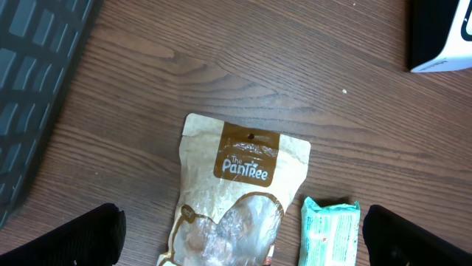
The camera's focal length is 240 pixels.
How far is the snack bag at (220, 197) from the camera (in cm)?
28.6
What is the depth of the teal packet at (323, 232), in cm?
29.6
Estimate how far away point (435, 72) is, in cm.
32.6
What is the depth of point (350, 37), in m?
0.31
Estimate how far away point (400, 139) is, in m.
0.33
